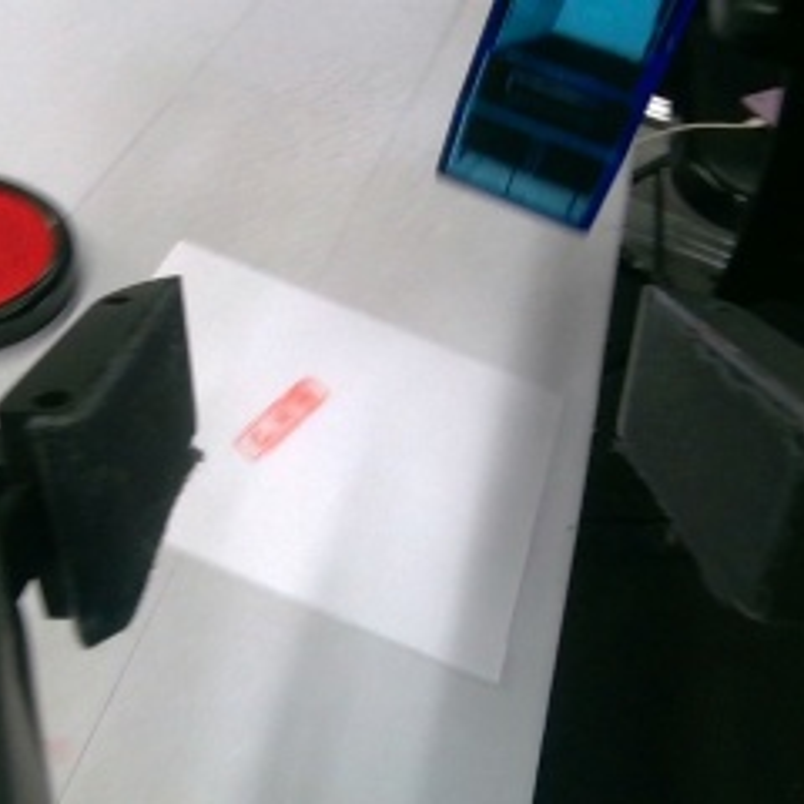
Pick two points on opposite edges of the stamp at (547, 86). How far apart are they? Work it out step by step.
Actual size ≈ 2.9 cm
Opposite edges: (472, 58), (638, 120)
Apparent size = √((638 − 472)² + (120 − 58)²) = 177 px
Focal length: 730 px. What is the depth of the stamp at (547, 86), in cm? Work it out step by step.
Depth = focal length × actual size / apparent size = 730 × 2.9 / 177 = 12.0 cm
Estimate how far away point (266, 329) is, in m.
0.247
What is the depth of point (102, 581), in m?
0.085
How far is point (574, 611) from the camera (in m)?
0.225
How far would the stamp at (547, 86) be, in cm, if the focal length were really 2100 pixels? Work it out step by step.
Depth = focal length × actual size / apparent size = 2100 × 2.9 / 177 = 34.4 cm
